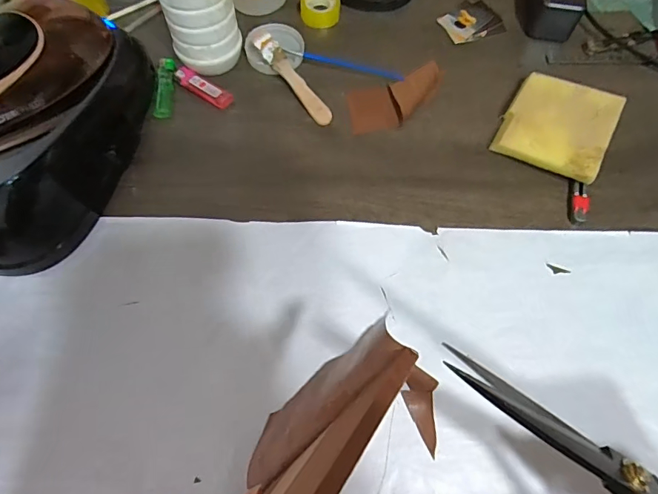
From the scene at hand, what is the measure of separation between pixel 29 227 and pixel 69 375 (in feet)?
0.452

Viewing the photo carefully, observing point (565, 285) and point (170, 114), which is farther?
point (170, 114)

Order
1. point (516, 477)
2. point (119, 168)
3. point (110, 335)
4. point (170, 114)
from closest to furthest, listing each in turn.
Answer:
1. point (516, 477)
2. point (110, 335)
3. point (119, 168)
4. point (170, 114)

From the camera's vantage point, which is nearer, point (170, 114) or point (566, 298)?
point (566, 298)

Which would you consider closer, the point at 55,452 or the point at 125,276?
the point at 55,452

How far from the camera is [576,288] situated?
42.9cm

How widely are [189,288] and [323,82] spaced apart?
0.294 meters

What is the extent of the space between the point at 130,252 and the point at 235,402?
0.578 ft

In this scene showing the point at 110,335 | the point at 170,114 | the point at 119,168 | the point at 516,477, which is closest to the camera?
the point at 516,477

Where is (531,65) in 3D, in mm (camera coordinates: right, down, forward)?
(252, -226, 557)

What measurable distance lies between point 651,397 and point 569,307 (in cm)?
9.6

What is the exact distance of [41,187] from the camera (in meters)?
0.403

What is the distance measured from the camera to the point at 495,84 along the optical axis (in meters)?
0.548

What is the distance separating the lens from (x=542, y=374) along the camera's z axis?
395 mm

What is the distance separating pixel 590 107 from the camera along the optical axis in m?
0.487

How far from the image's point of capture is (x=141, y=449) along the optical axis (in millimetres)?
365

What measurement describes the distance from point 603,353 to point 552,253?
102 millimetres

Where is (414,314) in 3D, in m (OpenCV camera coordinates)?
(0.079, 0.062, 0.414)

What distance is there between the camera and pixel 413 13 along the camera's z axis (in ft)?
1.950

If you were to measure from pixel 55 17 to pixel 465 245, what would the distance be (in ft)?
1.507

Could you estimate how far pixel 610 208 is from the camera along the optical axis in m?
0.469

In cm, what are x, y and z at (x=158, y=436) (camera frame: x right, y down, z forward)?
(-14.1, 15.6, 36.8)

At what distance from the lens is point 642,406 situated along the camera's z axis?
383mm
